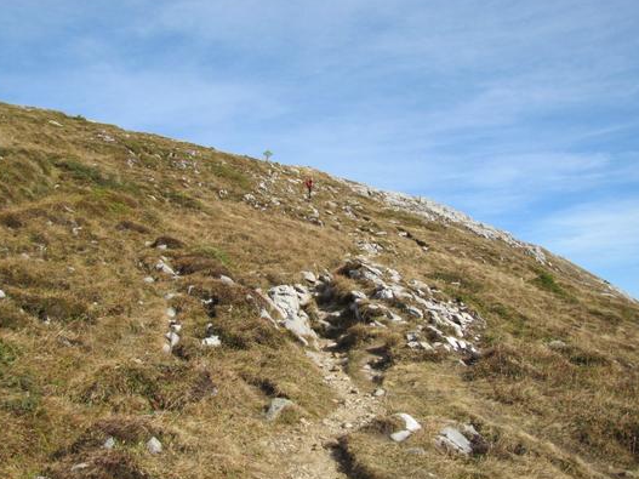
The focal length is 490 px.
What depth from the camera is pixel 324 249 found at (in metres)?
26.8

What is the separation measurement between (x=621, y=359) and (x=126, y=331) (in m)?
19.2

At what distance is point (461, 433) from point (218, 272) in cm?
1018

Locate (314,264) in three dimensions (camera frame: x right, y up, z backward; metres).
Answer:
(-0.25, -1.22, -23.45)

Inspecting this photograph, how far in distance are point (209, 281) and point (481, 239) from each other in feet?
140

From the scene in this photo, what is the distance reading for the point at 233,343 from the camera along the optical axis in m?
13.7

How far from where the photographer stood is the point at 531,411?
43.3ft

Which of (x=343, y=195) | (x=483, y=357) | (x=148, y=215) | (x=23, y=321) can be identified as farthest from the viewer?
(x=343, y=195)

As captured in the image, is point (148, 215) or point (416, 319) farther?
point (148, 215)

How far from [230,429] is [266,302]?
747 cm

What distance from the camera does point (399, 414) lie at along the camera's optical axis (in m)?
11.1

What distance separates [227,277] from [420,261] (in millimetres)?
16928

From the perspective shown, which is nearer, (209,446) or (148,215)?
(209,446)

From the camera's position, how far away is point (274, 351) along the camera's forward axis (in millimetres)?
13821

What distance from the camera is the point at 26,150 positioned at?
2509 cm

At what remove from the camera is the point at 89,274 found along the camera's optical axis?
15092 mm

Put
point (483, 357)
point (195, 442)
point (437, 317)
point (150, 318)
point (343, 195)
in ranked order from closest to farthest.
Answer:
point (195, 442), point (150, 318), point (483, 357), point (437, 317), point (343, 195)

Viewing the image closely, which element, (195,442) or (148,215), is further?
(148,215)

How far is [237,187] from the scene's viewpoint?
3839cm

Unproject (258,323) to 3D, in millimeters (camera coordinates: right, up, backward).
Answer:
(-1849, -2540, -14753)

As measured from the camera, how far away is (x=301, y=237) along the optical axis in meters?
27.8

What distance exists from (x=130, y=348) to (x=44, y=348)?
77.4 inches

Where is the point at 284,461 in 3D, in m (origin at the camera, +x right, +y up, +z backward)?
(-0.67, -4.18, -9.19)
